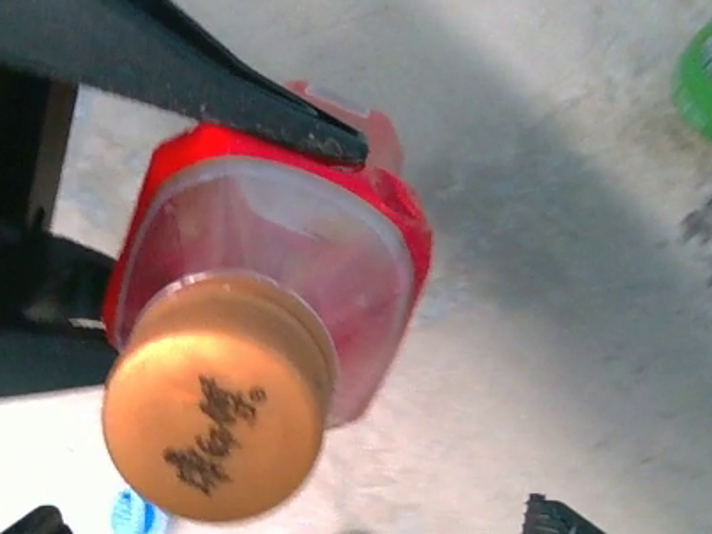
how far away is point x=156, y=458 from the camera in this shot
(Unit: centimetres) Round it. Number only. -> 9
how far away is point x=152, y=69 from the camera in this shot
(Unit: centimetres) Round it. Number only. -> 12
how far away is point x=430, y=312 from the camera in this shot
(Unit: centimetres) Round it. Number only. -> 35
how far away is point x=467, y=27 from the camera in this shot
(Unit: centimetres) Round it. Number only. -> 39
